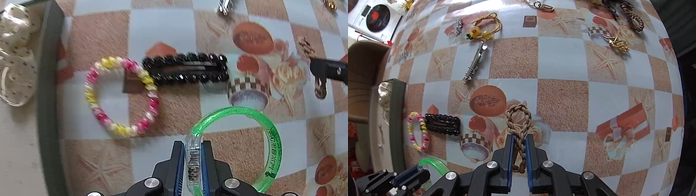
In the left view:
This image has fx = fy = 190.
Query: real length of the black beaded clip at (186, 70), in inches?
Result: 3.0 in
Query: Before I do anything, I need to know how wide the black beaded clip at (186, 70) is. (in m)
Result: 0.028 m
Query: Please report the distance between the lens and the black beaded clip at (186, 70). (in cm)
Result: 17.1 cm
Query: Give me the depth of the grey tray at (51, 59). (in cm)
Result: 13.8 cm
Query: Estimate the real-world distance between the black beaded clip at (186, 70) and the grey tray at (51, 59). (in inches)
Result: 5.2 in
